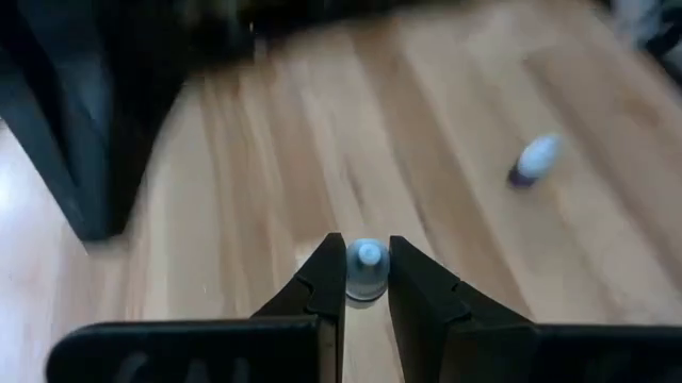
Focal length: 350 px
Query: Need to know the nearer one: the point at (191, 297) or the point at (410, 282).
Result: point at (410, 282)
Query: What distance is the point at (452, 195) from the camera at? (in cm) A rough figure will do. Digits only.
Result: 24
Query: Is the camera more than 60 centimeters away from the point at (209, 130)? (yes/no)
Result: no
Query: The point at (405, 147) is how far from the camera? (in cm) A rough figure will do. Digits only.
Result: 26
Query: Does the point at (557, 196) sit beyond the 20 centimeters mark from the camera? (yes/no)
Result: yes
Query: How far is the point at (153, 193) from where the picture was taken? (in cm) A rough figure will do. Digits only.
Result: 26
Query: Now find how far the point at (405, 147) is from the point at (557, 196). (in cm) A rough figure will do. Digits only.
Result: 11
